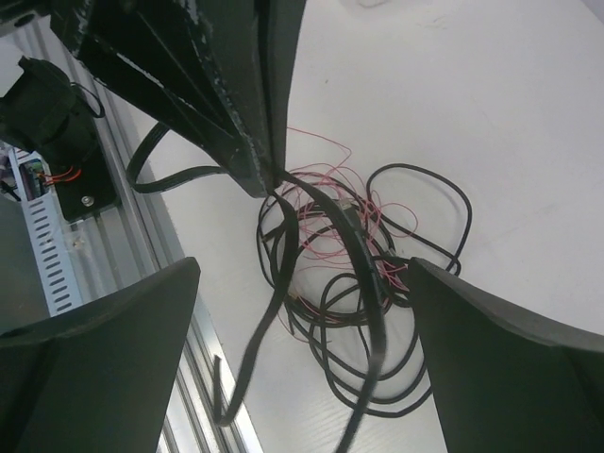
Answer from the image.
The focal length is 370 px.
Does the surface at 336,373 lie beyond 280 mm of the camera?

Yes.

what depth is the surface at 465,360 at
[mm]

97 mm.

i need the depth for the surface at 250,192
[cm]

13.3 cm.

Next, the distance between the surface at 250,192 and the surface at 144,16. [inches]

2.5 in.

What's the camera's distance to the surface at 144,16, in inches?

3.2 in.

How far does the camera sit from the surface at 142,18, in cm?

8.3 cm.

